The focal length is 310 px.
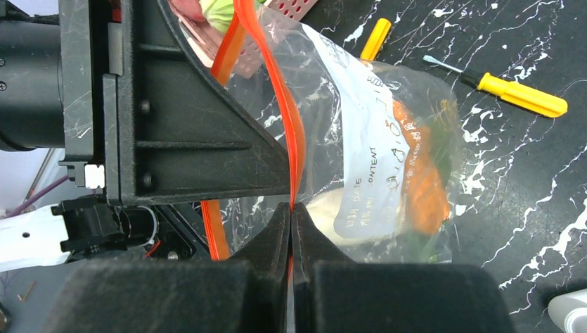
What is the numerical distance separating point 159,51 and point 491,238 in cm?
35.6

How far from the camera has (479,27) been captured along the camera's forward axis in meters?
0.34

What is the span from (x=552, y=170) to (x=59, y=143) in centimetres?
40.8

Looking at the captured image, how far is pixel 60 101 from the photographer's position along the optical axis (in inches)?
4.94

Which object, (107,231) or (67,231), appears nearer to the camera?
(67,231)

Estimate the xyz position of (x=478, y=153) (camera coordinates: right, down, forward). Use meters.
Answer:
(0.204, -0.015, 0.334)

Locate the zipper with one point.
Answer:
[278,90]

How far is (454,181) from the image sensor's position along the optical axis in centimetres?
33.9

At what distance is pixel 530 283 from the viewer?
0.31 meters

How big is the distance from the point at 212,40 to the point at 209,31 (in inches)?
0.56

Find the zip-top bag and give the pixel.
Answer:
(362,139)

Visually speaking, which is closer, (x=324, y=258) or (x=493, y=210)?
(x=324, y=258)

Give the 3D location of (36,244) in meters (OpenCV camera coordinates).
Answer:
(-0.290, 0.088, 0.340)

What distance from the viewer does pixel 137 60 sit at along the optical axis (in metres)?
0.12

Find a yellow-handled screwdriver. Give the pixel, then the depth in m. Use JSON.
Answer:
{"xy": [520, 93], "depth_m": 0.309}

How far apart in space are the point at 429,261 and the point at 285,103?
293 millimetres

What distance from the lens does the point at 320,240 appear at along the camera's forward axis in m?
0.10

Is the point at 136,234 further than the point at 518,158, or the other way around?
the point at 136,234

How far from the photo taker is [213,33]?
475 millimetres

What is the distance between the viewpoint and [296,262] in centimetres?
8.1
